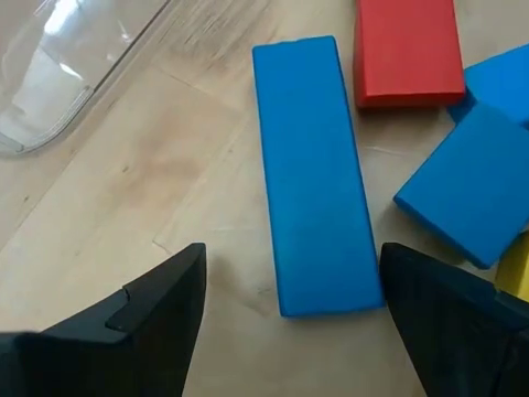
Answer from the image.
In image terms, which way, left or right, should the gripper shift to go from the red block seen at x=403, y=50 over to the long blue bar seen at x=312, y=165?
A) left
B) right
A

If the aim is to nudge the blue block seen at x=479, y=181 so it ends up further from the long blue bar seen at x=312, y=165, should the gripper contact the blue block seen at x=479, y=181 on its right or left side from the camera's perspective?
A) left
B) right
A

